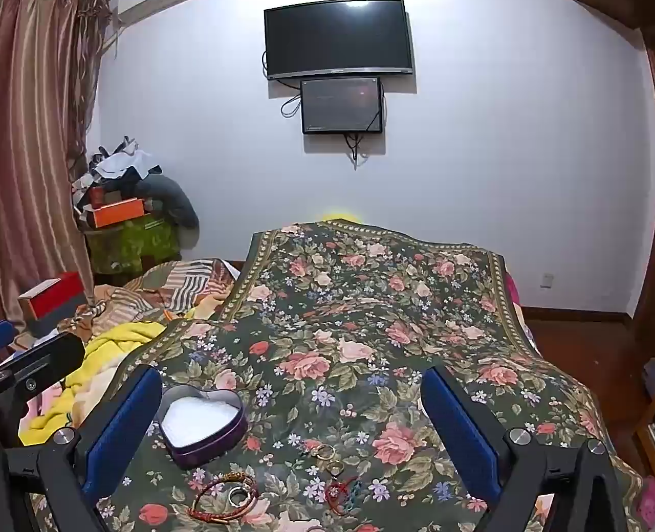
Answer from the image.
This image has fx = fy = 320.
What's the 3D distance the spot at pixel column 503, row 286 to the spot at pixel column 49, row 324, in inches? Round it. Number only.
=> 61
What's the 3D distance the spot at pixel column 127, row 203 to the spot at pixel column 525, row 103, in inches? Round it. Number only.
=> 84
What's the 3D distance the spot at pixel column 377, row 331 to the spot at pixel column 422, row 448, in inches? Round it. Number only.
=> 11
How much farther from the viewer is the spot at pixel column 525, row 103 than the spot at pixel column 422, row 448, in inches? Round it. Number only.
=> 39
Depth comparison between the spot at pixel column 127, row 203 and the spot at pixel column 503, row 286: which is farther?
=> spot at pixel column 127, row 203
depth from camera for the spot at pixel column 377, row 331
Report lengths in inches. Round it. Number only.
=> 21
